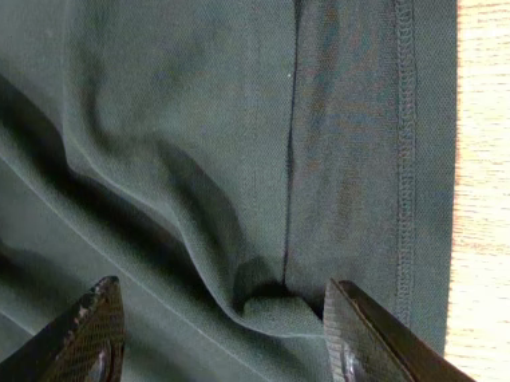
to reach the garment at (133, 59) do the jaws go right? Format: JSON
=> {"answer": false}
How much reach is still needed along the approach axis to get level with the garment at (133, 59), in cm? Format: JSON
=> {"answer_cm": 11.4}
